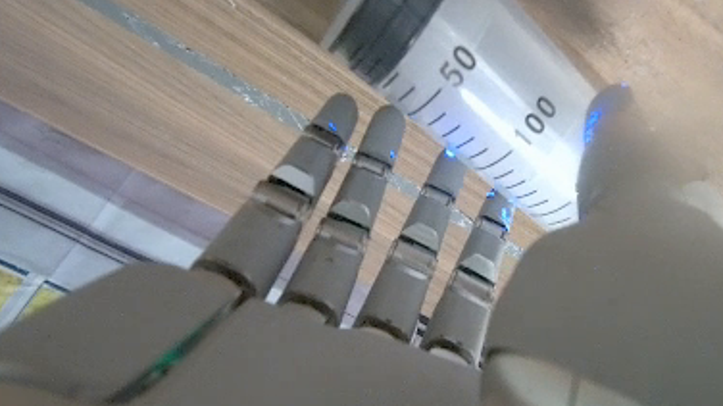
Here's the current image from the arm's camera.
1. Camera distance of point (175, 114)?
33.8 cm.
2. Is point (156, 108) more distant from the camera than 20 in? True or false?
False.
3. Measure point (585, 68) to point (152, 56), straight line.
24.4 cm.
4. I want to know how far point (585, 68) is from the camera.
15.2 cm.
